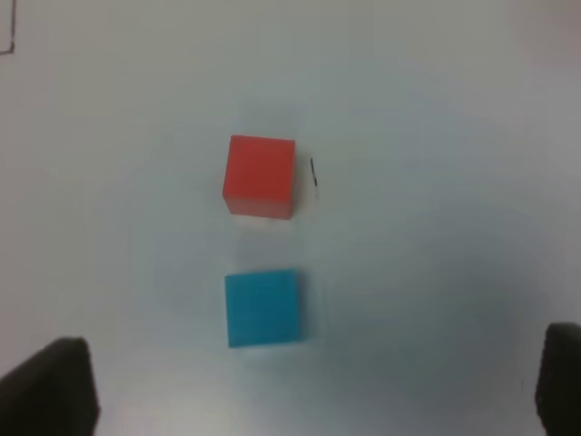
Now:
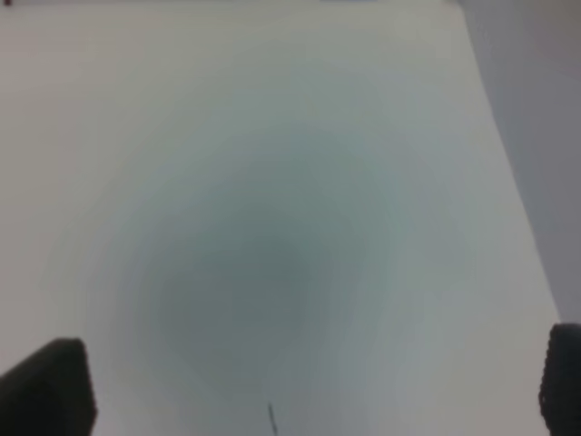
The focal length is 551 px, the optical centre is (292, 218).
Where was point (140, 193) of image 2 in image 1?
out of view
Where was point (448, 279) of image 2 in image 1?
[512, 51]
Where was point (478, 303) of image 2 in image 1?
[552, 77]
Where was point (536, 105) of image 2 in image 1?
out of view
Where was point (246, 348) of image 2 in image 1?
[268, 105]
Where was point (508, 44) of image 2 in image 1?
out of view
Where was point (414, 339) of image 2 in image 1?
[461, 109]
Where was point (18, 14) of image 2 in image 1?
out of view
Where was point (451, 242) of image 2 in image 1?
[521, 14]
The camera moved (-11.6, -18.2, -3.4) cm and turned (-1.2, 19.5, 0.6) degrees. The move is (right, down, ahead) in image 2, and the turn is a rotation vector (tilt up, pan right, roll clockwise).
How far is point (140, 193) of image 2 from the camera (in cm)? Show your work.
Same point in image 1: out of view, so can't triangulate
Depth by eye ≈ 40.6 cm
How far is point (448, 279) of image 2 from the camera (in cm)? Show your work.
Same point in image 1: (512, 51)
Lens distortion: small
Corrected for the turn = (512, 51) rotated by (1.2, -19.5, -0.6) degrees = (313, 49)
Disparity in y = 49 - 279 = -230 px
Pixels from centre = 49 - 218 = -169 px
Depth = (focal length * move down - pixels from centre * move ahead) / disparity = (551 * (-18.2) - (-169) * (-3.4)) / (-230) = (-10028.2 - 574.6) / (-230) = -10602.8 / (-230) = 46.1 cm
